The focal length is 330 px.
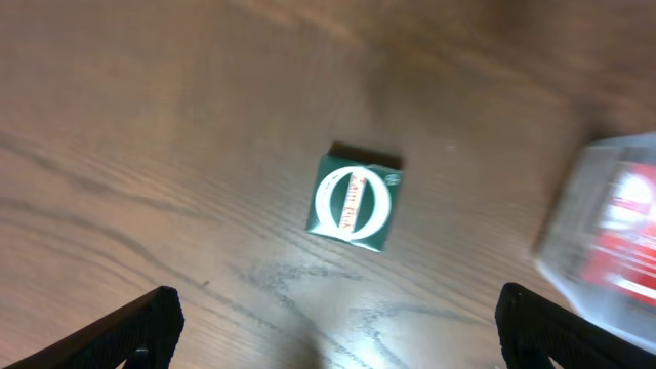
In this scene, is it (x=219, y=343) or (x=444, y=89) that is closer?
(x=444, y=89)

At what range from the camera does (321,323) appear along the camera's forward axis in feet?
0.972

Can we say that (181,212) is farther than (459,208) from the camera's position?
Yes

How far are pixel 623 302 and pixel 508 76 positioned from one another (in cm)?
17.1

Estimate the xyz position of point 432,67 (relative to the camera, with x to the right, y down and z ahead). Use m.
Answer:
(0.079, -0.092, 0.258)

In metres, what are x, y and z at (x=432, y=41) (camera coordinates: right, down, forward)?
(0.079, -0.111, 0.256)

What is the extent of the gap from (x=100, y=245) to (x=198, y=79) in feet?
0.632

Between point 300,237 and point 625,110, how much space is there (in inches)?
10.44

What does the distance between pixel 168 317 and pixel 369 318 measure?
8.96 inches

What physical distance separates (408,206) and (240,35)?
20.1 cm

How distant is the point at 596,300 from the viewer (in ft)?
0.582

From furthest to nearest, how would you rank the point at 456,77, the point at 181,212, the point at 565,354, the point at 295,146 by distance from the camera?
the point at 181,212 > the point at 295,146 > the point at 456,77 > the point at 565,354

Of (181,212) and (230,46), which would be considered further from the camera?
(181,212)

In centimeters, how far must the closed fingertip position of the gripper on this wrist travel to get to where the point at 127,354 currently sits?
4.9

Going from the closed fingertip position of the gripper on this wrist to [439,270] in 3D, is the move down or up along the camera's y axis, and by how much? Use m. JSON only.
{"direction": "down", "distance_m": 0.036}

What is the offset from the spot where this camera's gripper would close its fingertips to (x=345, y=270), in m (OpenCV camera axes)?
(0.015, 0.039, 0.192)

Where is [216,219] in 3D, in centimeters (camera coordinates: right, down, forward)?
(-10.3, 3.2, 30.3)

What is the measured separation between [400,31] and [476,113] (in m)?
0.087

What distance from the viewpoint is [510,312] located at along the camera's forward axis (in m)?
0.088

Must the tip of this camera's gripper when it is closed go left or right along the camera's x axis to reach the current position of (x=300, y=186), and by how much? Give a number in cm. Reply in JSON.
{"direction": "left", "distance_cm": 2.4}

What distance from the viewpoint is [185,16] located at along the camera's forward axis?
0.287 meters

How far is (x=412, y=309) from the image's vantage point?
0.922 feet

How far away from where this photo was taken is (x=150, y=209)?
0.313m

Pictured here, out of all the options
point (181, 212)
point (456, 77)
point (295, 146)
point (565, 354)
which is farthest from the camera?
point (181, 212)

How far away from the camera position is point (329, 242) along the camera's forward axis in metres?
0.287

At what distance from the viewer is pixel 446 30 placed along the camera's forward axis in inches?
9.97

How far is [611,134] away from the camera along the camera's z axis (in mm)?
242
